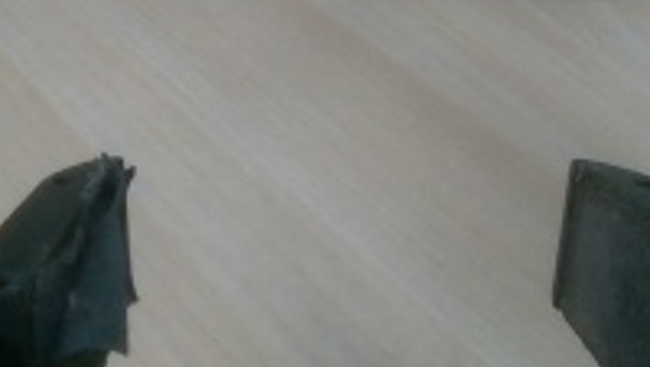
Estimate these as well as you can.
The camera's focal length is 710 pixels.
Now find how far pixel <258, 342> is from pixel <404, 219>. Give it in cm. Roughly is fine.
5 cm

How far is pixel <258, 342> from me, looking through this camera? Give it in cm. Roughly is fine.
16 cm

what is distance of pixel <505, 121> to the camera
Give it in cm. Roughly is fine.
19 cm

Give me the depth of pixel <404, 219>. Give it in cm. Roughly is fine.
18 cm

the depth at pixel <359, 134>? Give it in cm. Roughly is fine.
19 cm

